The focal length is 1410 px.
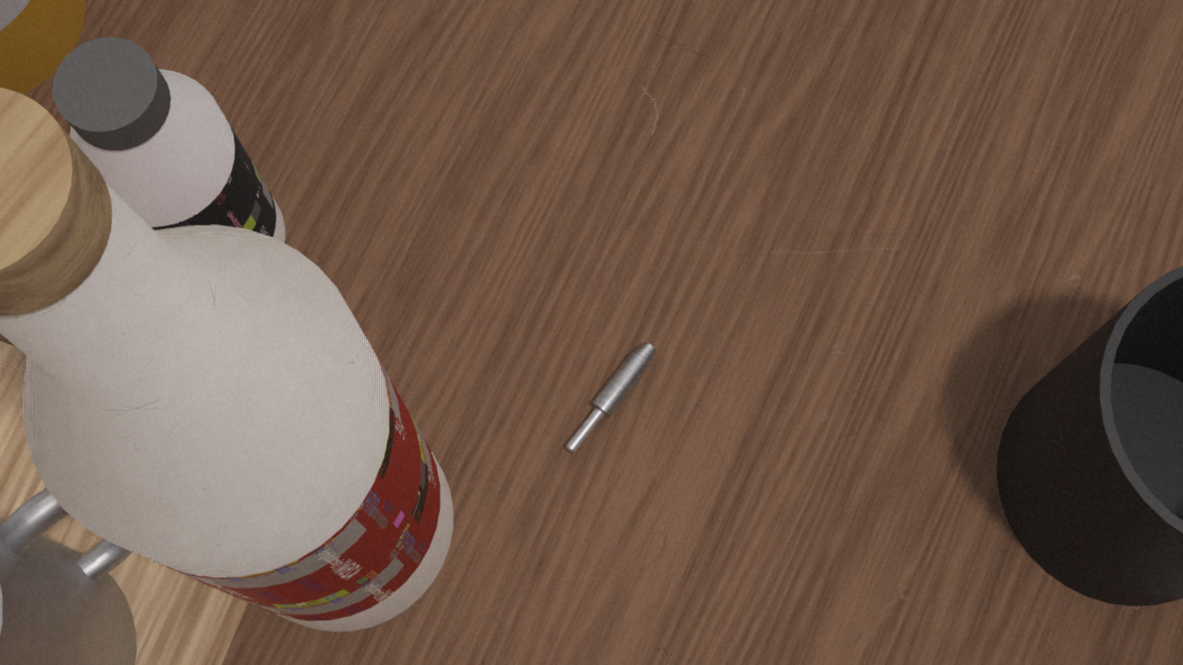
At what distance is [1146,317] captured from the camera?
442 millimetres

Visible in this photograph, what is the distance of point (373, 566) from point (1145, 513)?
214 mm

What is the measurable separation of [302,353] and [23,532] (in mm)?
152

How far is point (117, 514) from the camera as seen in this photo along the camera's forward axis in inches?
11.44

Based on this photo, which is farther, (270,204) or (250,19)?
(250,19)

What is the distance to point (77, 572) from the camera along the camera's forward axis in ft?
1.46

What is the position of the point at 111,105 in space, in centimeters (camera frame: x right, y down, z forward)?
(-13.7, -6.5, 40.0)

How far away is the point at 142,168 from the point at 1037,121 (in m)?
0.32

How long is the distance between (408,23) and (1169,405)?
31.5 centimetres

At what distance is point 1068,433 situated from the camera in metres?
0.41

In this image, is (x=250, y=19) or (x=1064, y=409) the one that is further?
(x=250, y=19)

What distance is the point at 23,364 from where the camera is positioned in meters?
0.51

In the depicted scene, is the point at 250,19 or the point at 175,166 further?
the point at 250,19

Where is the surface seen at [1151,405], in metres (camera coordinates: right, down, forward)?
(0.197, 0.026, 0.494)

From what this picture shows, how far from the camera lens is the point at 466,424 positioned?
49.9 centimetres

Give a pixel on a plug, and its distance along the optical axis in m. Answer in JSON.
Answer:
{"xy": [615, 392], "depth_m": 0.493}

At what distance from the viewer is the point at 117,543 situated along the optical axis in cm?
30.1

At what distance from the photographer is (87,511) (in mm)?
295
